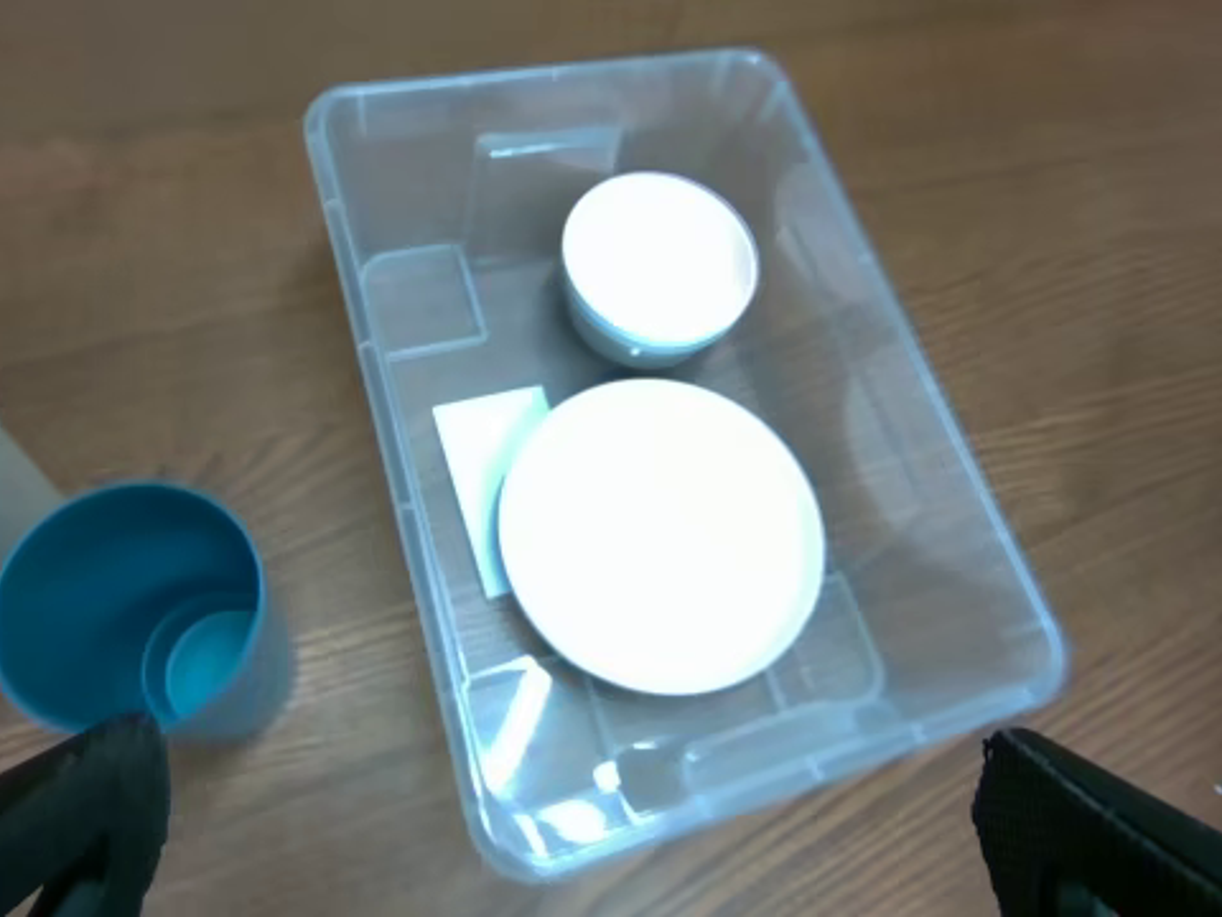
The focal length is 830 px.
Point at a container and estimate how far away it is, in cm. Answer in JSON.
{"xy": [456, 156], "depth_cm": 47.6}
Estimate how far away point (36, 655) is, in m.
0.302
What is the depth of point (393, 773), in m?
0.432
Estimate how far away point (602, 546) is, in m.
0.472
